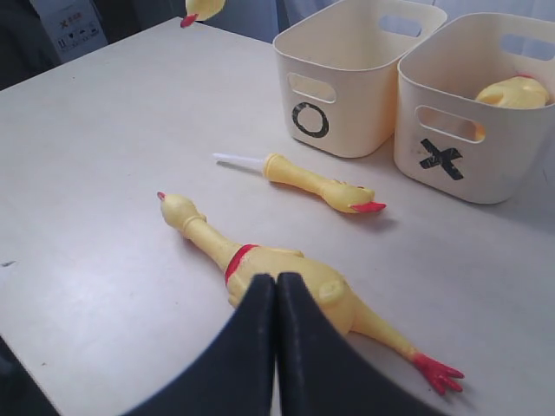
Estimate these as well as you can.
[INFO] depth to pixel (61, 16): 1.626m
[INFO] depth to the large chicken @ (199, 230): 0.482m
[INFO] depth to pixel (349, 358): 0.075m
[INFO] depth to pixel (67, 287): 0.484m
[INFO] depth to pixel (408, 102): 0.499m
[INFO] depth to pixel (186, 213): 0.492m
